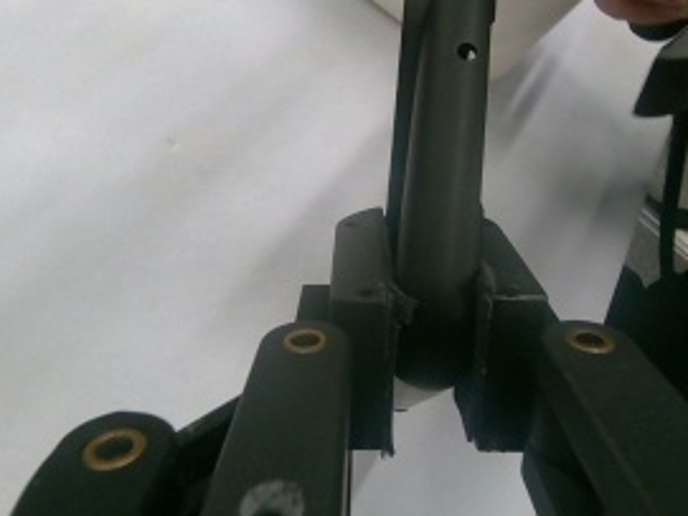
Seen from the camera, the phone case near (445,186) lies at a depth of 8.9 centimeters.
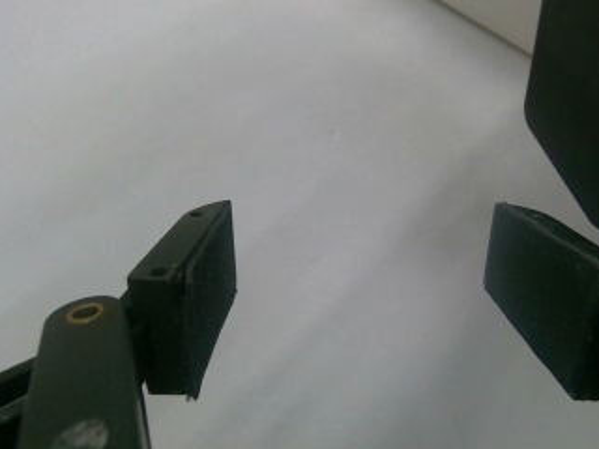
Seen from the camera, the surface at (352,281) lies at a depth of 19.8 centimeters.
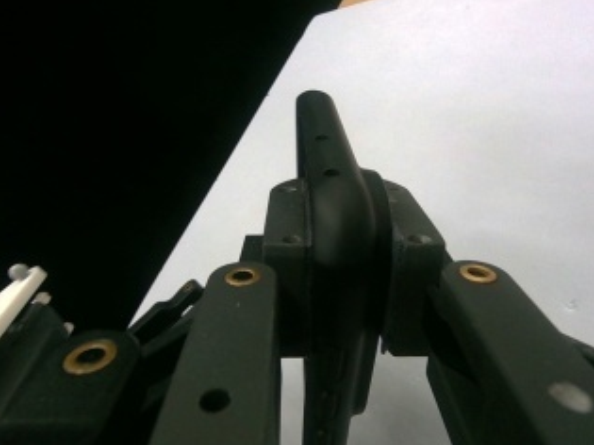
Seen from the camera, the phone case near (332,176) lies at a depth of 8.8 centimeters.
